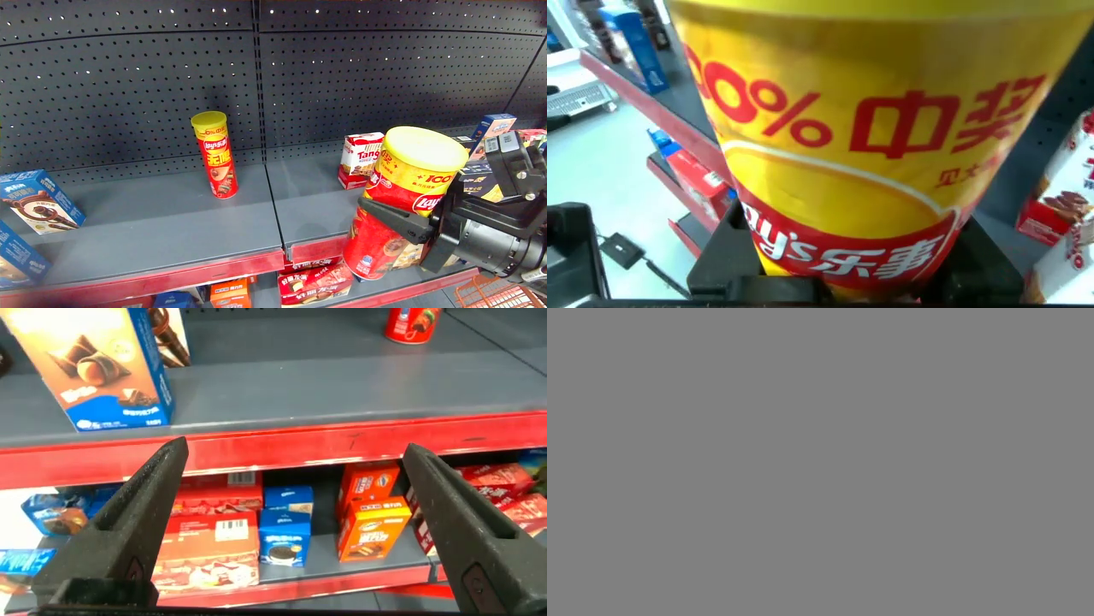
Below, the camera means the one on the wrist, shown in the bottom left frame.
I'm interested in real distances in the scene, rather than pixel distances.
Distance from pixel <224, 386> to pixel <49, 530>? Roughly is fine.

That's roughly 54 centimetres.

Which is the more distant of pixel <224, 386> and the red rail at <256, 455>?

Pixel <224, 386> lies farther out.

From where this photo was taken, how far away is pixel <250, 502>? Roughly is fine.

53 centimetres or so.

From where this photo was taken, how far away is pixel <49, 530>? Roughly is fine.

Close to 58 centimetres.

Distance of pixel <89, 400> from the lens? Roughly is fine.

About 23 centimetres.

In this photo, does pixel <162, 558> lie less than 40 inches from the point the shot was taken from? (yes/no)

Yes.

